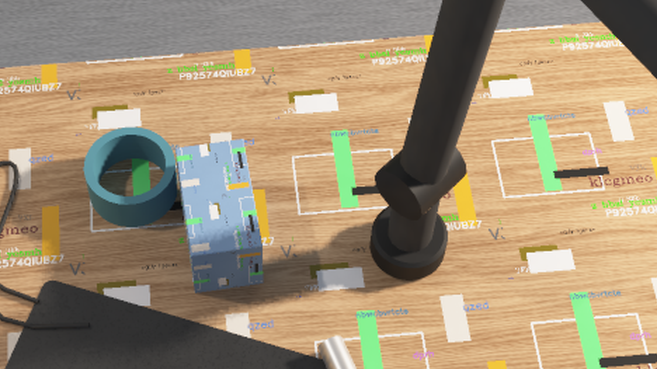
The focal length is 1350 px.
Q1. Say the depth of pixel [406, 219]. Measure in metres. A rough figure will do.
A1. Maybe 1.3 m.

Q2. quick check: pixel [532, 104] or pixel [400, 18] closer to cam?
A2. Pixel [532, 104] is nearer the lens.

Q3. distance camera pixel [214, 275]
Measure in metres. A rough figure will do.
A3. 1.4 m or so.

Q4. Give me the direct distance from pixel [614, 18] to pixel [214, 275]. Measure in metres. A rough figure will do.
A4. Just about 0.6 m.

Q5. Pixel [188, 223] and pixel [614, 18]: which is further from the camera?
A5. It would be pixel [188, 223].

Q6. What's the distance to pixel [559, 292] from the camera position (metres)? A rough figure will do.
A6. The camera is 1.4 m from pixel [559, 292].

